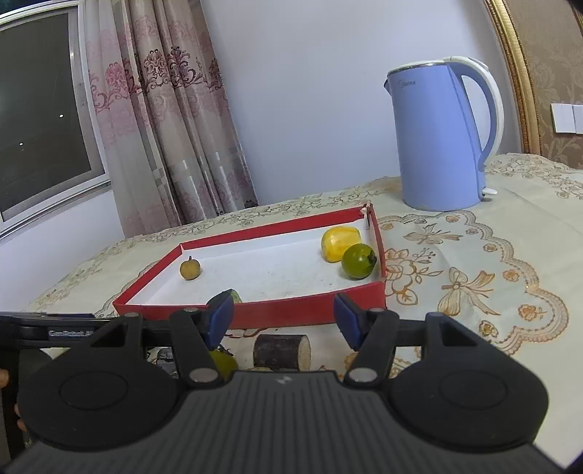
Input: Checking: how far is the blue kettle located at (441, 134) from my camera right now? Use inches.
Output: I'd estimate 13.2 inches.
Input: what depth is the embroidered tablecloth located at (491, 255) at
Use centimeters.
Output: 22.6 centimeters, roughly.
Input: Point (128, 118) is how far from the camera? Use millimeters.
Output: Approximately 856 millimeters.
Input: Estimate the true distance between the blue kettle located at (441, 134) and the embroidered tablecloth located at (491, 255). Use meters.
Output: Around 0.202 meters, point to point.
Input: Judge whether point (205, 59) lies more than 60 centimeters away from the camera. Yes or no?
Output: yes
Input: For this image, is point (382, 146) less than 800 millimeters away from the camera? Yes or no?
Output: no
